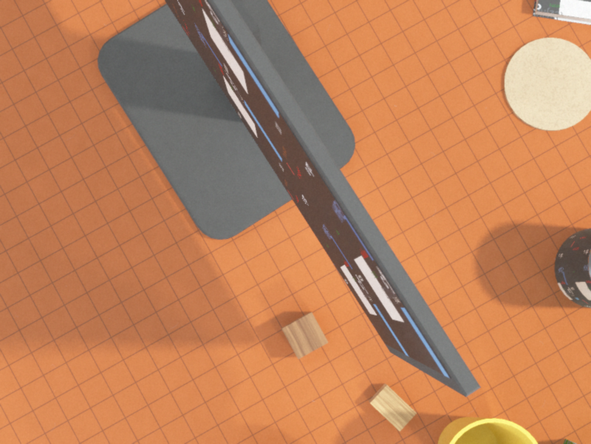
The image puts the monitor at column 239, row 171 at a depth of 0.88 m.
From the lens, the block at column 392, row 407 is about 0.86 m away.
Along the camera's viewing axis, the spot at column 350, row 254 is 0.54 m out.
Judging by eye, the cube at column 304, row 335 is 0.85 m from the camera.
The camera depth at the spot at column 226, row 212 is 0.88 m.
